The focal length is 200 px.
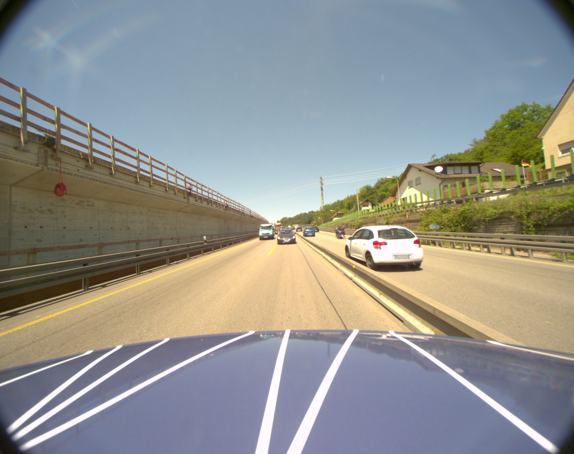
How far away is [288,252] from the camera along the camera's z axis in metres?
13.6

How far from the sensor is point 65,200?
851cm

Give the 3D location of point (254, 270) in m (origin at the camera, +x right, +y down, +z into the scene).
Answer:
(-1.37, 1.67, 8.22)

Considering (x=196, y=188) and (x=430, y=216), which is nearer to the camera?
(x=430, y=216)

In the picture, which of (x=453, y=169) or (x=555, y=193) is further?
(x=453, y=169)

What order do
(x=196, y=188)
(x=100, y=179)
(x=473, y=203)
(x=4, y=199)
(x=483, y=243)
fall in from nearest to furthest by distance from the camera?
(x=4, y=199) → (x=100, y=179) → (x=483, y=243) → (x=473, y=203) → (x=196, y=188)

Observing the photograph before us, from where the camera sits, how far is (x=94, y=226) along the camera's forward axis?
971 centimetres

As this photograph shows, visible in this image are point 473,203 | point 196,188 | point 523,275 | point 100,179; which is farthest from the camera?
point 196,188

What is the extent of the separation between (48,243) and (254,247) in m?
12.4

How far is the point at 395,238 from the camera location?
18.0 ft

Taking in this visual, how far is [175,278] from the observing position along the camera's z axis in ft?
24.0

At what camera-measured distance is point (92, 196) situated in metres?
9.30

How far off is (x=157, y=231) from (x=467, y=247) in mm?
20134

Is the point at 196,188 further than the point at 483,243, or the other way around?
the point at 196,188

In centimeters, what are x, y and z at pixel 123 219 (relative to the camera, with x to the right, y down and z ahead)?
(-937, -54, 1146)

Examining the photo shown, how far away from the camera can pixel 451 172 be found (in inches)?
1228

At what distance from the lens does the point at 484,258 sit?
8984 mm

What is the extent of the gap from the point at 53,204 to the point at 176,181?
7530 mm

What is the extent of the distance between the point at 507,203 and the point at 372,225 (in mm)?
15152

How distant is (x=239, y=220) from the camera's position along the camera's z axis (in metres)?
37.4

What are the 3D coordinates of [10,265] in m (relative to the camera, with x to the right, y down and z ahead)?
(-9.33, 1.23, 6.78)

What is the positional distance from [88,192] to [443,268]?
530 inches

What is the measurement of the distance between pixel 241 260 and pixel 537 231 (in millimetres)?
13942
